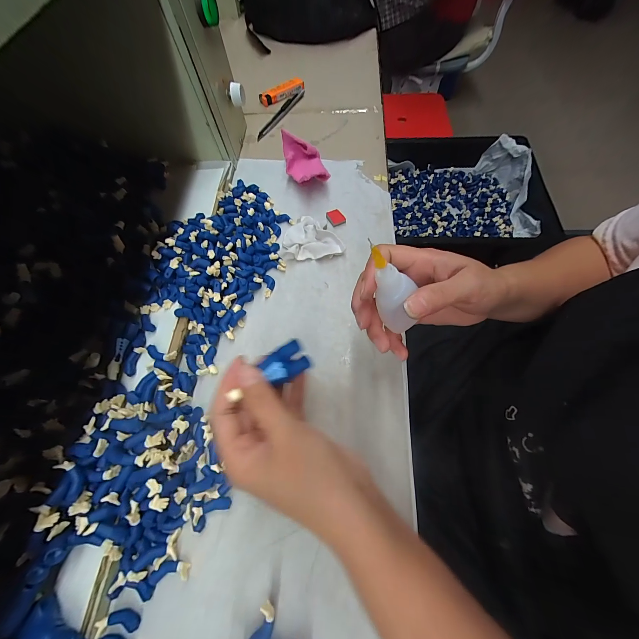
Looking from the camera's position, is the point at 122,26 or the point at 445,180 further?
the point at 445,180

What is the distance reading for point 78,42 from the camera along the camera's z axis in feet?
0.915

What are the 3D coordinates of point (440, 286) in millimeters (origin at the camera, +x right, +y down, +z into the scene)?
(82, -22, 186)

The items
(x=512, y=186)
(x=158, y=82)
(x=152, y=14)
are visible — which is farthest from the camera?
(x=512, y=186)

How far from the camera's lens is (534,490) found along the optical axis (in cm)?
23.0

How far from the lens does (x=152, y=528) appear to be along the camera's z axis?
0.219 meters

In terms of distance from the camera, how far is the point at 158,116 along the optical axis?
34.0cm

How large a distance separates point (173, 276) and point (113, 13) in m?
0.246

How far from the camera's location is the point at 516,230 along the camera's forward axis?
586mm

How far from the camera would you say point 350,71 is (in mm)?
586

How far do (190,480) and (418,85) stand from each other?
4.164 ft

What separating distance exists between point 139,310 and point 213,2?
0.332m

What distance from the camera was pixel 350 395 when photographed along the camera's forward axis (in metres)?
0.261

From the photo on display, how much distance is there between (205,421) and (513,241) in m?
0.584

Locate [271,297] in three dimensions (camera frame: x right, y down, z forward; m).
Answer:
(-0.054, -0.025, 0.311)

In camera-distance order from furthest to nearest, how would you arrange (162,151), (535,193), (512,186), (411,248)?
(512,186) > (535,193) > (162,151) > (411,248)

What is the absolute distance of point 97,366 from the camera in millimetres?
248

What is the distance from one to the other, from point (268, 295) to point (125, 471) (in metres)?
0.198

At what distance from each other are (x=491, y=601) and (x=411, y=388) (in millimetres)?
212

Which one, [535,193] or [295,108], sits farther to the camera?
[535,193]

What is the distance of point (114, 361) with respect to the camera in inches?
10.16

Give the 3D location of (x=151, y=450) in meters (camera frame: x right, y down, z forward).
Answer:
(-0.136, 0.106, 0.222)
